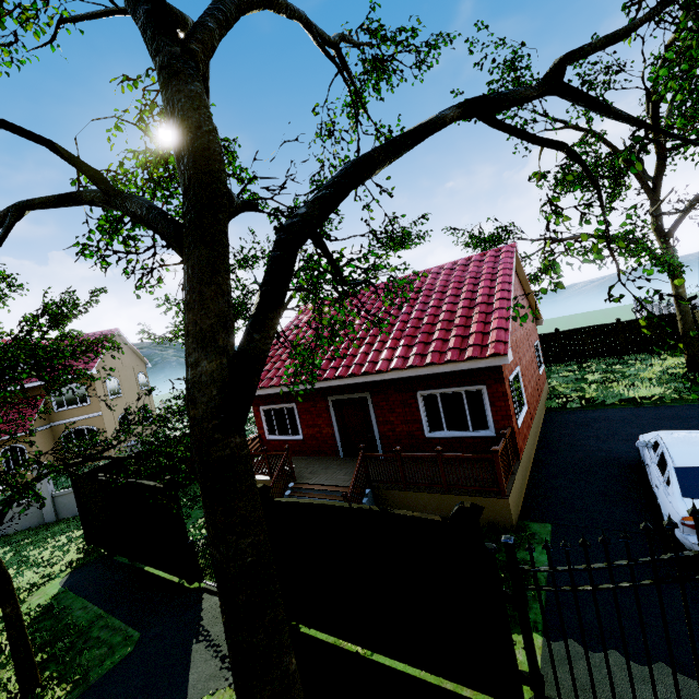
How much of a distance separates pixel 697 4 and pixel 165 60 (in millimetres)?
5933

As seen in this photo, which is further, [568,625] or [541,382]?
[541,382]

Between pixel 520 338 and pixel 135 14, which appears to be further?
pixel 520 338

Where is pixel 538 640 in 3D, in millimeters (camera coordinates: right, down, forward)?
(2804, 4307, 5172)

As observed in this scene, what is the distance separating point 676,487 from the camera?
6.11m

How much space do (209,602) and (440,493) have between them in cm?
571

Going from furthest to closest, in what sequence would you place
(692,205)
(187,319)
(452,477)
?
(692,205) > (452,477) > (187,319)

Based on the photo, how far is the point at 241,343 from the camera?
10.1ft

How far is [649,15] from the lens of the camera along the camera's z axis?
3.83 meters

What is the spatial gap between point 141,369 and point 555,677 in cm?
3628

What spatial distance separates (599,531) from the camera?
705cm

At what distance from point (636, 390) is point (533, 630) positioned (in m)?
13.1

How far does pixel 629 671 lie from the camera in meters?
3.74

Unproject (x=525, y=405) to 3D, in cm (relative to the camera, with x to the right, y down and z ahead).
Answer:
(565, 180, 1120)

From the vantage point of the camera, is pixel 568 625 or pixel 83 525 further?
pixel 83 525

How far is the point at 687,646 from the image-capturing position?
15.2 feet

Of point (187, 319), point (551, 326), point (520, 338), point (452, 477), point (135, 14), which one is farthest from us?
point (551, 326)

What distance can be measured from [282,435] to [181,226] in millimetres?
11681

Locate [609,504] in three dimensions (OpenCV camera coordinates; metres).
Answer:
(5.83, 3.46, 7.83)

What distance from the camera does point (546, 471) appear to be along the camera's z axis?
988cm

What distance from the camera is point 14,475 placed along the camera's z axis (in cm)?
400

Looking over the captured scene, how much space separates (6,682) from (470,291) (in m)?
14.3

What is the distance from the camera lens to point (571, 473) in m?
9.48
